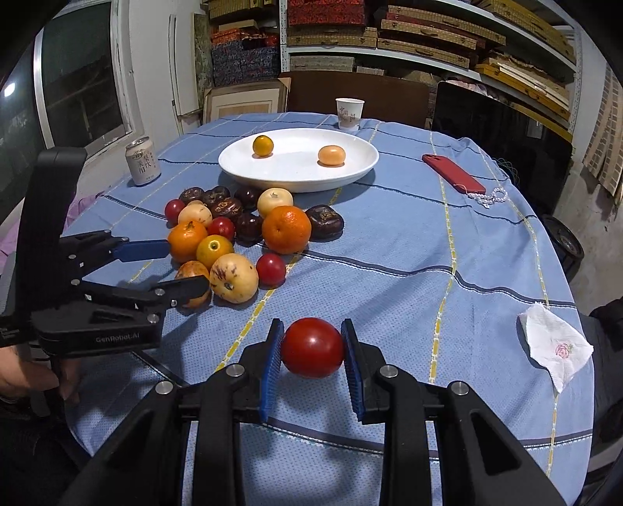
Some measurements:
Operator: Not the length, the width: how wide is the pale yellow fruit at [234, 280]?
Robot: 4.1 cm
Operator: From this vantage point, how far off is the red tomato at [312, 346]?
Robot: 10.0 cm
Operator: how far between the paper cup at [349, 108] and the red tomato at [312, 346]
Robot: 58.6 cm
Operator: Estimate the distance that separates the white plate at [293, 167] and the pale yellow fruit at [234, 280].
Robot: 24.7 cm
